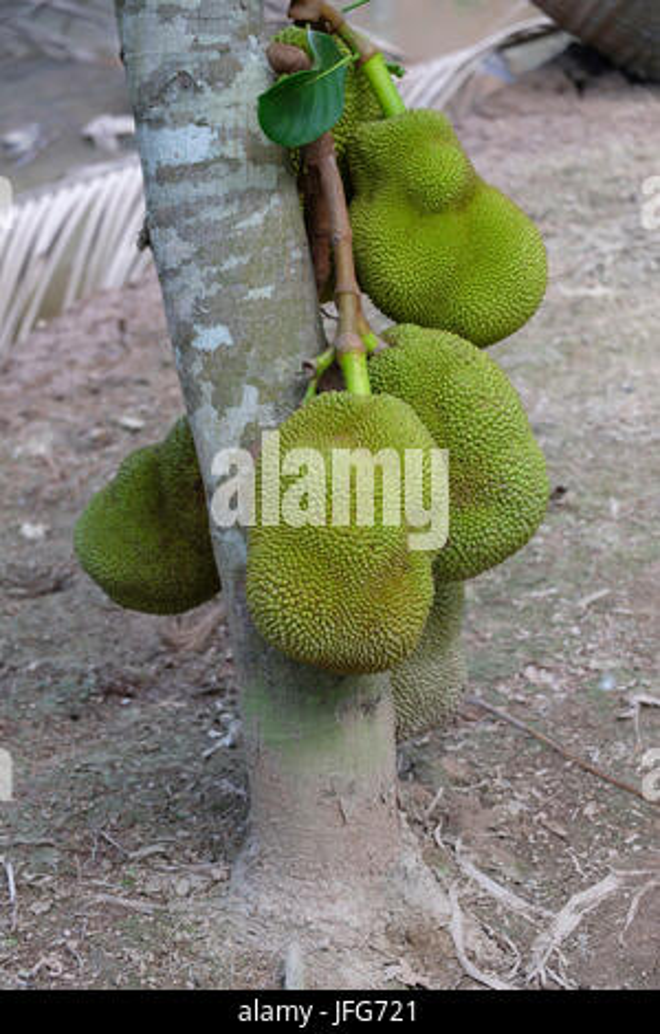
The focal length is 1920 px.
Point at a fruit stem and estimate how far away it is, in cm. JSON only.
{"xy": [342, 267], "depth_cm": 232.6}
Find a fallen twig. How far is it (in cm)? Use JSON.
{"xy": [463, 953], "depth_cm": 243.4}
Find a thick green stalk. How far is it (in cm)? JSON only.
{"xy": [383, 86], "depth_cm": 237.8}
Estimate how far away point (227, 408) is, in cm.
233.0
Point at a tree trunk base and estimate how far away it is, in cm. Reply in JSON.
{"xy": [344, 925], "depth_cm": 243.2}
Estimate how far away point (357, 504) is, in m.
2.088
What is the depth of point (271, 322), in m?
2.315
